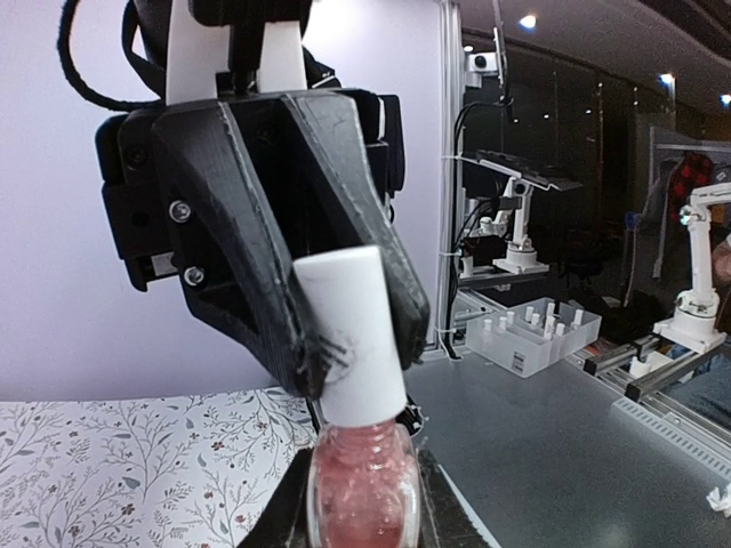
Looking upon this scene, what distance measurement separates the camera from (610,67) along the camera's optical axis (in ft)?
9.95

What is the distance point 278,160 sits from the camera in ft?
0.34

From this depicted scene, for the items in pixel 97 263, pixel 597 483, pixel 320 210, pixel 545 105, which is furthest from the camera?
pixel 545 105

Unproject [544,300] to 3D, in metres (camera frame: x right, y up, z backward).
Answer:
(0.436, -0.077, -0.862)

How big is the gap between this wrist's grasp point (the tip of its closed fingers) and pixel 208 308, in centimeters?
6.3

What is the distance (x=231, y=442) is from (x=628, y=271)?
5.189 ft

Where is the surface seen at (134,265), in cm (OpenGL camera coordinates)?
(-8.0, 0.1, -12.0)

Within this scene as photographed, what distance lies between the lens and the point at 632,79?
311.5 cm

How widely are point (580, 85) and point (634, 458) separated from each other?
12.377ft

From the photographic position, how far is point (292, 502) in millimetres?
63

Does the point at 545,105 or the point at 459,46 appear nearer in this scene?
the point at 459,46

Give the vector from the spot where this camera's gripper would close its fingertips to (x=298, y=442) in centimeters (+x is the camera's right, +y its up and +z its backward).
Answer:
(-8.8, -19.0, -40.8)

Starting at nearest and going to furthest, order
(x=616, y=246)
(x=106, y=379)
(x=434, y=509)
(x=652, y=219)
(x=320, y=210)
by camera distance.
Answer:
(x=434, y=509), (x=320, y=210), (x=106, y=379), (x=652, y=219), (x=616, y=246)

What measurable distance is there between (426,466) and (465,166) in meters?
0.68

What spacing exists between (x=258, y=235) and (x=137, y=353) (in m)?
0.67

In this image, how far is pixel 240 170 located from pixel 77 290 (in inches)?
26.20

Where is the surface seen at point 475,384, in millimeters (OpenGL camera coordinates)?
(198, -201, -638)

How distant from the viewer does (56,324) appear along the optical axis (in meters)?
0.55

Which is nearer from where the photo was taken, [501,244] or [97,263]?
[97,263]

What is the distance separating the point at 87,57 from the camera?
469mm

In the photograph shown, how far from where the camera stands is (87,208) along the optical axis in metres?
0.53

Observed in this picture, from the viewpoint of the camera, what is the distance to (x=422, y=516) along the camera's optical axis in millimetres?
61

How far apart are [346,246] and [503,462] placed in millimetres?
484

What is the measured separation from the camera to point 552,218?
327.9 centimetres

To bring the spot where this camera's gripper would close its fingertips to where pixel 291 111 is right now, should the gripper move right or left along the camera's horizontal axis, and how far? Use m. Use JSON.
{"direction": "left", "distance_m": 0.018}

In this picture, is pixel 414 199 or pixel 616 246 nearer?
pixel 414 199

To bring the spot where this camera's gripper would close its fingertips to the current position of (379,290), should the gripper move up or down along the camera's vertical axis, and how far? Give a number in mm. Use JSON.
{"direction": "up", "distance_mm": 48}
